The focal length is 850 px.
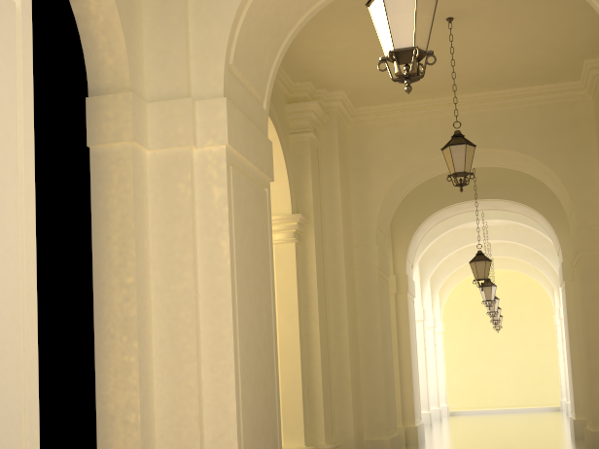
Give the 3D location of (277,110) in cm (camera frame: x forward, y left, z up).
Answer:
(1409, 35, 184)

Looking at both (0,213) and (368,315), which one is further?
(368,315)

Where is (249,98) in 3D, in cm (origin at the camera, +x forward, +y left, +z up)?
(849, 48, 122)

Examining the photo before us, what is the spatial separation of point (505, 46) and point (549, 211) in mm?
6944

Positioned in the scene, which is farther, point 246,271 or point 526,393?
point 526,393

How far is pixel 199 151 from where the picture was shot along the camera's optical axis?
7.70m

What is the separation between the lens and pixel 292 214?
13929 millimetres

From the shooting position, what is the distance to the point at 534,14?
12477 mm

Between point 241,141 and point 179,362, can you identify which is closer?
point 179,362

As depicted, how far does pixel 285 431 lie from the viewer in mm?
13492

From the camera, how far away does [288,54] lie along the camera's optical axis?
535 inches

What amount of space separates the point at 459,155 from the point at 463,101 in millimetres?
4079

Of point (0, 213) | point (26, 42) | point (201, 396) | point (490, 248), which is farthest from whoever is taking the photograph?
point (490, 248)

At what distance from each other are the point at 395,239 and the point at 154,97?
13.1 meters

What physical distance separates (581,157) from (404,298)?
6196 mm

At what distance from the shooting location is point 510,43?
44.2 ft

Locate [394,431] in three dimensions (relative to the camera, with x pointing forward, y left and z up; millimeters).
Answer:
(16066, -1826, -3994)

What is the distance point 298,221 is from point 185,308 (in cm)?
669

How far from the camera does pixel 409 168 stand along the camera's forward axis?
52.3ft

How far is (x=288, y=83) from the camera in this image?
14.6 m

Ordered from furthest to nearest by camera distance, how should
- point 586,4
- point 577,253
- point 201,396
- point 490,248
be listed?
point 490,248
point 577,253
point 586,4
point 201,396

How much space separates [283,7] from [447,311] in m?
34.4

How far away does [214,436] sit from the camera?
7202mm
